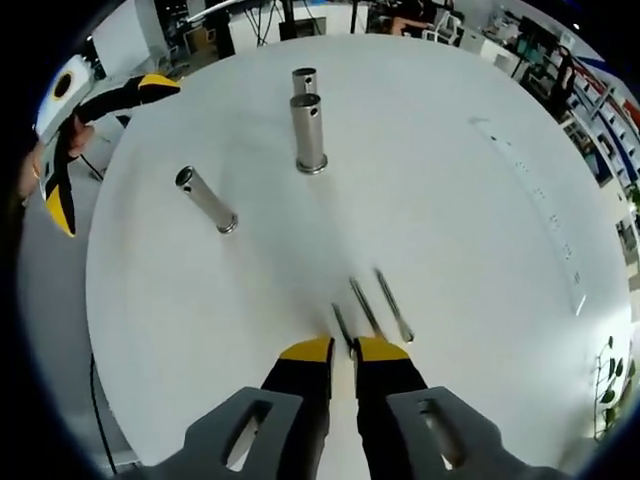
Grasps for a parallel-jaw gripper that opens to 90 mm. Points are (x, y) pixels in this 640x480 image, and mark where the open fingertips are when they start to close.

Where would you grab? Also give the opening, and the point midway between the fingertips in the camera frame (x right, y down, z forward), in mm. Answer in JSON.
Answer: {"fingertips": [[188, 222], [226, 183]], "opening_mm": 36, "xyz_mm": [-82, -27, 118]}

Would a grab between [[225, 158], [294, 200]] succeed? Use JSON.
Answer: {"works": false, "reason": "misses"}

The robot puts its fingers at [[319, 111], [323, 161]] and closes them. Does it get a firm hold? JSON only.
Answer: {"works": true}

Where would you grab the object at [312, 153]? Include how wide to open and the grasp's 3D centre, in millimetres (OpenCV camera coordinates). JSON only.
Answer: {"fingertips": [[284, 118], [338, 153]], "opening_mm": 60, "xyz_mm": [-18, -79, 136]}

